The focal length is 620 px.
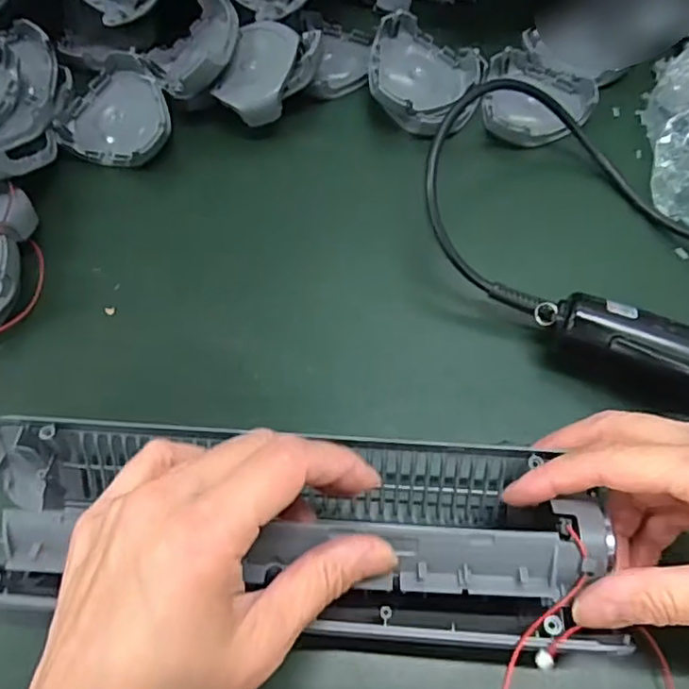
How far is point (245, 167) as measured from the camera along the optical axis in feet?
1.500

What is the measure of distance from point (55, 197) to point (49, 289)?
72 mm

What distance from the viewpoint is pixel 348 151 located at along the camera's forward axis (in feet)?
1.506

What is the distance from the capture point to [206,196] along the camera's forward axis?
445 millimetres

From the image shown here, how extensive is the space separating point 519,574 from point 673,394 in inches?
6.06

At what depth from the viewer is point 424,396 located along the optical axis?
0.368 m

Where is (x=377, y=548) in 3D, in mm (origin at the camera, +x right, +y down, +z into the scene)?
(12, 78, 237)

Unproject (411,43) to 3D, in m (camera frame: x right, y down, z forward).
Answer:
(0.051, -0.228, 0.468)

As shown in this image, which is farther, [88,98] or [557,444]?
[88,98]

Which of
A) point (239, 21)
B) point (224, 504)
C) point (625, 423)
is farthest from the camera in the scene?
point (239, 21)

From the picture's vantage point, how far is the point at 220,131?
46.2 cm

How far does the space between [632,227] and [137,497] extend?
1.199ft

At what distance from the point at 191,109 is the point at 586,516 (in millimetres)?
383

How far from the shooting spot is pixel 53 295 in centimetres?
39.8

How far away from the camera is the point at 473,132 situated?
1.495 feet

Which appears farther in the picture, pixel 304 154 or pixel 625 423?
pixel 304 154

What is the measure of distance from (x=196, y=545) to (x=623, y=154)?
40.2 cm

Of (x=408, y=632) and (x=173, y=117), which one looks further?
(x=173, y=117)

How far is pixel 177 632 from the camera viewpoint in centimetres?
18.8

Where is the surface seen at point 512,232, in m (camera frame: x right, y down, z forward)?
(0.125, -0.083, 0.457)

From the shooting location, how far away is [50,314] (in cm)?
39.0

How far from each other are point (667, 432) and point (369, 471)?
0.434 ft

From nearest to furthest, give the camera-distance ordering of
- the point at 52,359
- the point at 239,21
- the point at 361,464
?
1. the point at 361,464
2. the point at 52,359
3. the point at 239,21
